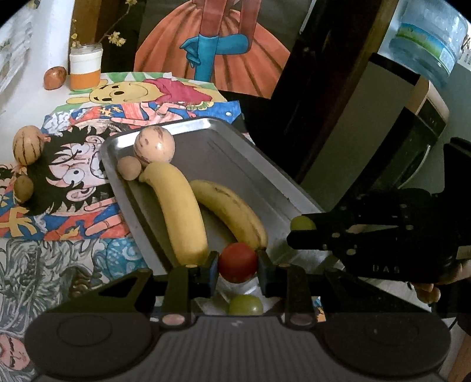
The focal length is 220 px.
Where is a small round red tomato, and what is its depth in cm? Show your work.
Position in the image: (238, 263)
Edges: (238, 242), (238, 283)
Span in pixels = 283 - 242 = 41 px
Actual span ≈ 2.8 cm
Depth = focal length · actual span / span in pixels = 220 · 2.8 / 41 = 15.0 cm
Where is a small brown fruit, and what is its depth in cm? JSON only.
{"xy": [129, 167], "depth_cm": 21.9}
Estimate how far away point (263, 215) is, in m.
0.248
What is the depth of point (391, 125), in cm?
52.6
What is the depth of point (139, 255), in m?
0.173
